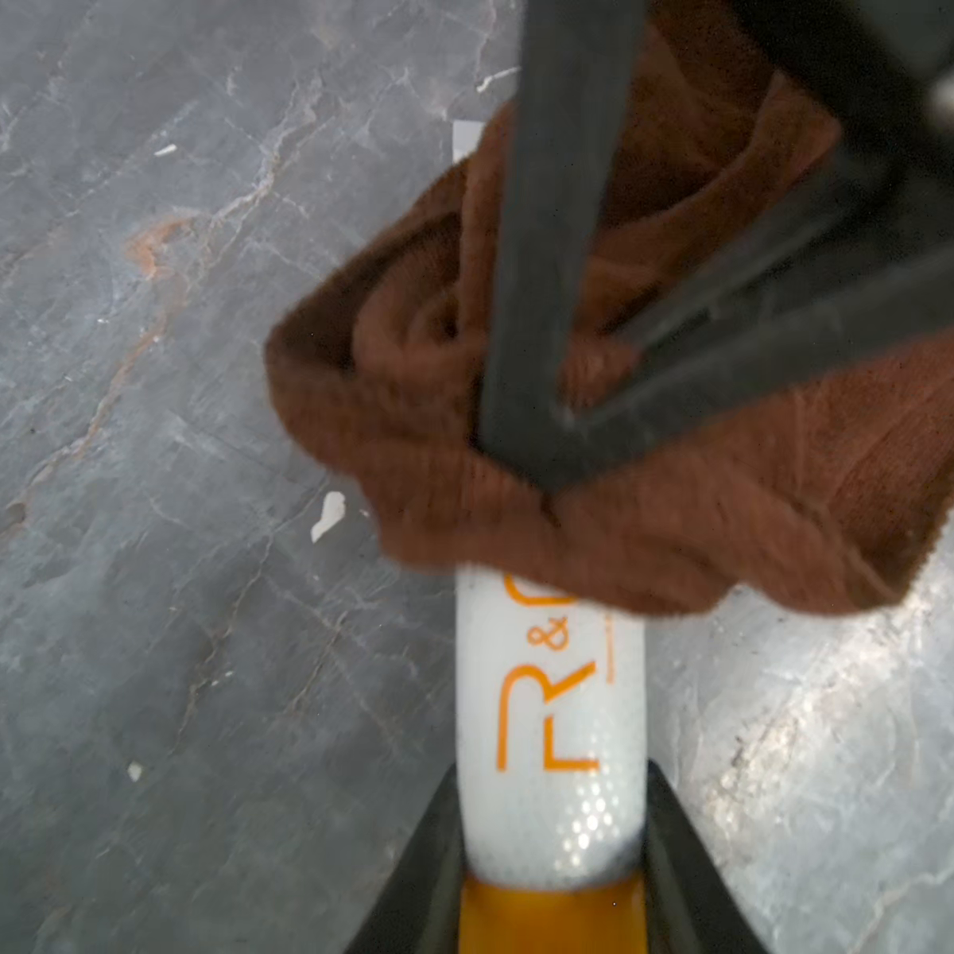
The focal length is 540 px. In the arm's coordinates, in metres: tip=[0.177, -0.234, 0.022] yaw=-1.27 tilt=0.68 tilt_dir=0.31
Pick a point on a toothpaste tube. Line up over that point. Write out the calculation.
Toothpaste tube: at (551, 728)
Spot straight below the gripper: (551, 754)
Offset right in the picture ≈ 0.000 m
Offset up in the picture ≈ 0.014 m
Picture right, in the arm's axes = (cos(yaw), sin(yaw)) = (cos(-1.27), sin(-1.27)) = (0.296, -0.955)
Picture up, in the arm's axes = (-sin(yaw), cos(yaw)) = (0.955, 0.296)
Move = offset right × picture right + offset up × picture up = 0.000 × (0.296, -0.955) + 0.014 × (0.955, 0.296) = (0.013, 0.004) m
New position = tip + move = (0.177, -0.234) + (0.013, 0.004) = (0.190, -0.230) m
Length of the move = √(0.013² + 0.004²) = 0.014 m
Already lined up (within 0.02 m)? 0.014 < 0.02, so yes
